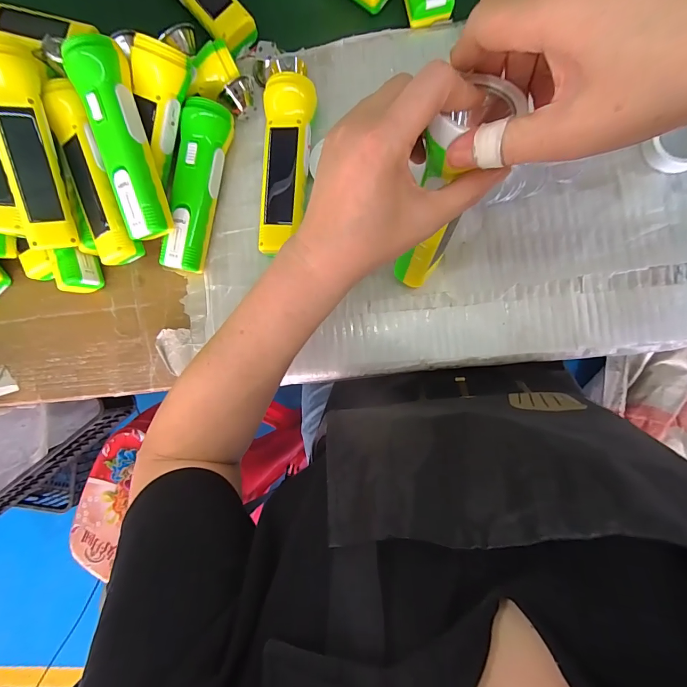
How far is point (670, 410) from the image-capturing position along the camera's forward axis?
2.313 ft

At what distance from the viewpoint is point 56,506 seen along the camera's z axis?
99.1 centimetres

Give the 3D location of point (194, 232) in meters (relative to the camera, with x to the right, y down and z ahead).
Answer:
(-0.147, -0.108, 0.365)

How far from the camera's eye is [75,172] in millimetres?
335

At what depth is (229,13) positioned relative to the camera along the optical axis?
1.217 ft

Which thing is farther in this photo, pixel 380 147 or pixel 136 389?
pixel 136 389

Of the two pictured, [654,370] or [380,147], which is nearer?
[380,147]

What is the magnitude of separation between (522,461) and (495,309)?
0.674ft

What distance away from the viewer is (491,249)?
37.2 cm

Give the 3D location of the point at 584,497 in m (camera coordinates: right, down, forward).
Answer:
(0.099, 0.064, 0.160)

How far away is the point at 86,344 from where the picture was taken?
39.5cm

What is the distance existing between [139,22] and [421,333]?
0.450 m

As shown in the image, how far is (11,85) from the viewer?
288mm

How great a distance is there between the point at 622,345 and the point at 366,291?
0.236 m

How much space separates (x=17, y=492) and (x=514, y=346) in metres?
1.194

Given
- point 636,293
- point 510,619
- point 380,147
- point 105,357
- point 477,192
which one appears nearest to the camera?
point 510,619

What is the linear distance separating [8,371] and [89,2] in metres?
0.432

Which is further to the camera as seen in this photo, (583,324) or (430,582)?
(583,324)

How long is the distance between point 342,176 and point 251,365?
13.5cm

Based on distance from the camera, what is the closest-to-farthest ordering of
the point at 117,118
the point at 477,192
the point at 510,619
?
the point at 510,619
the point at 477,192
the point at 117,118

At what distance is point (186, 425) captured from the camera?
26.1 cm

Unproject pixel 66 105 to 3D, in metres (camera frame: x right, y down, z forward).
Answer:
(-0.241, -0.207, 0.321)

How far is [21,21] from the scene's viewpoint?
0.383 m
